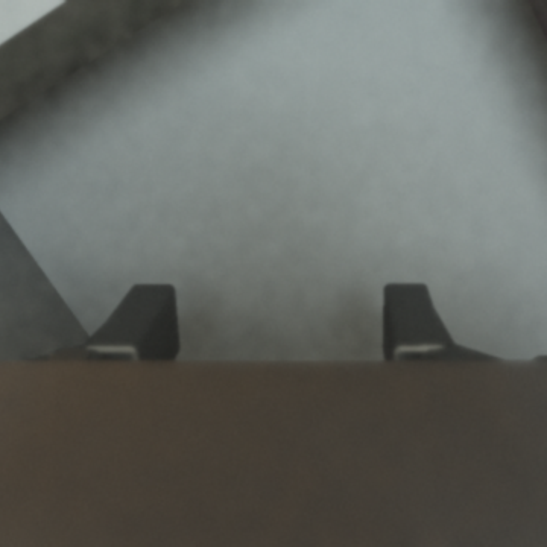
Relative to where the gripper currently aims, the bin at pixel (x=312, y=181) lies 0.2in right and 0.5in up.
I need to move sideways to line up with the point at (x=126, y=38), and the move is 1.4in left.
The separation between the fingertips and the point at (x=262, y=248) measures 1.9in.
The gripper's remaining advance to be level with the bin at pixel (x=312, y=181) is 1.9in.
